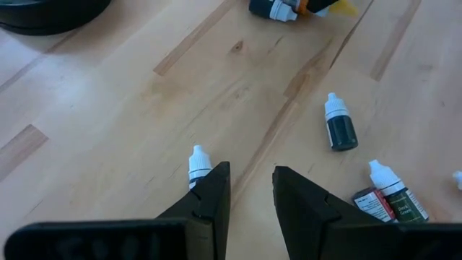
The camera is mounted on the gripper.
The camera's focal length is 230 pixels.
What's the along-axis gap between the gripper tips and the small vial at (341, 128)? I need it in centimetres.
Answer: around 7.1 centimetres
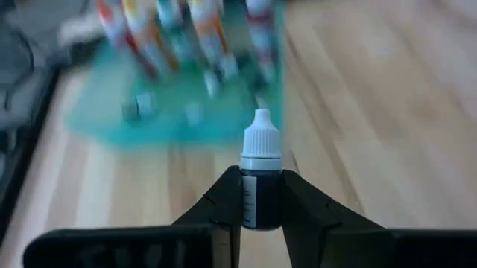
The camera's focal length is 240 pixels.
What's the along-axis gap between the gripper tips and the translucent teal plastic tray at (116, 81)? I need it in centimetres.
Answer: around 31.2 centimetres
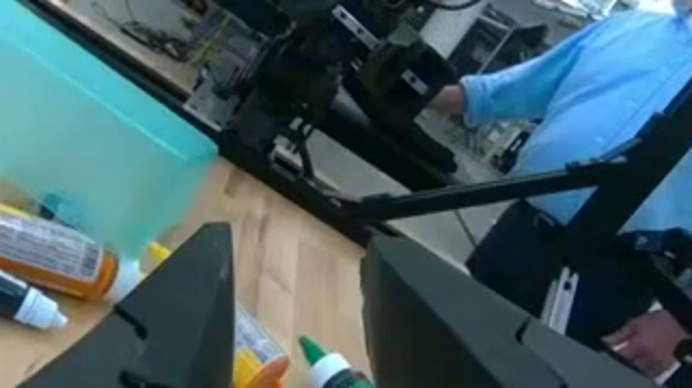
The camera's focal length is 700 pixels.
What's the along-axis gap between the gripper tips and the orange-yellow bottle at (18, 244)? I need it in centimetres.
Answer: around 19.0 centimetres
